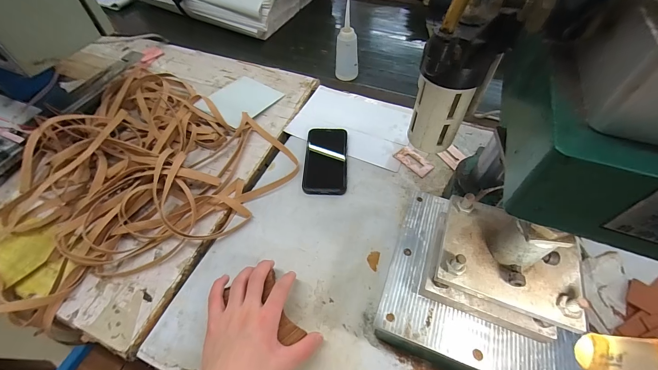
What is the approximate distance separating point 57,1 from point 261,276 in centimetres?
51.0

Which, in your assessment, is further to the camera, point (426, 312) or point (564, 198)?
point (426, 312)

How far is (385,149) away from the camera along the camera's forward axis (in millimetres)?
551

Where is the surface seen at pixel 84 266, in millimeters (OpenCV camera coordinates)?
(-348, 116, 415)

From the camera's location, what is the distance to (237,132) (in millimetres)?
551

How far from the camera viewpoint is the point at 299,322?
37.9cm

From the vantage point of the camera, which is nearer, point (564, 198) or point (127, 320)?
point (564, 198)

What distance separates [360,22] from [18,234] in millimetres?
1317

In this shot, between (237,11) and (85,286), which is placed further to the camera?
(237,11)

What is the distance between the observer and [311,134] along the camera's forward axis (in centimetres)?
56.4

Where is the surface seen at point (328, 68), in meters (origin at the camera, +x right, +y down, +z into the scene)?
(-0.002, -0.296, 0.736)

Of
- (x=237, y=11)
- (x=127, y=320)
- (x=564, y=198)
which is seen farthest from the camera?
(x=237, y=11)

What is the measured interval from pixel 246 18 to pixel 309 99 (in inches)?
14.17

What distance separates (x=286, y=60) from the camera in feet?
2.541

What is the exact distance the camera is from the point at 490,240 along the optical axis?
0.290m

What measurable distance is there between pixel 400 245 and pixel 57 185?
51.8 cm

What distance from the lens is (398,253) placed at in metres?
0.352

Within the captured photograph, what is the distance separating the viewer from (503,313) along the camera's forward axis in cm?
28.6

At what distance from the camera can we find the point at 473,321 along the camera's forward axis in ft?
1.010

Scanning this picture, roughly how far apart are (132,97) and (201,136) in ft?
0.621

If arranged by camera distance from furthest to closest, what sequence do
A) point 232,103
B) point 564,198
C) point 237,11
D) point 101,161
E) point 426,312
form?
point 237,11 → point 232,103 → point 101,161 → point 426,312 → point 564,198

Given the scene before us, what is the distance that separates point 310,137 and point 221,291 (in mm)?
316

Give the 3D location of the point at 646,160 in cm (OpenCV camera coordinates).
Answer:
(11.7, -0.9, 10.7)
